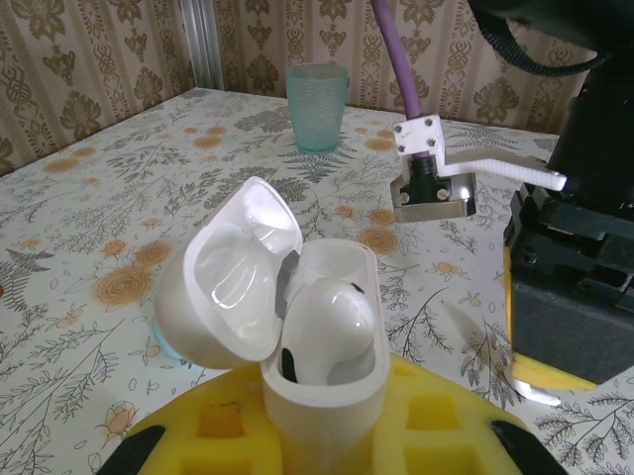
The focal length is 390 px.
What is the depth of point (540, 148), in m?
0.522
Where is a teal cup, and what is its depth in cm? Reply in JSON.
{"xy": [315, 86], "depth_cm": 44.2}
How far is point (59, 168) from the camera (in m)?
0.472
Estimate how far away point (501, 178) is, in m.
0.456
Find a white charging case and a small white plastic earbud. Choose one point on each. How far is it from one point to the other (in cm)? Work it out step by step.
White charging case: at (225, 289), depth ≈ 6.9 cm
Small white plastic earbud: at (331, 319), depth ≈ 7.1 cm
Gap in the image plane ≈ 2.0 cm
Depth gap = 7.1 - 6.9 = 0.2 cm
Distance = sqrt(gap in the image plane^2 + depth gap^2) = sqrt(2.0^2 + 0.2^2) = 2.0 cm
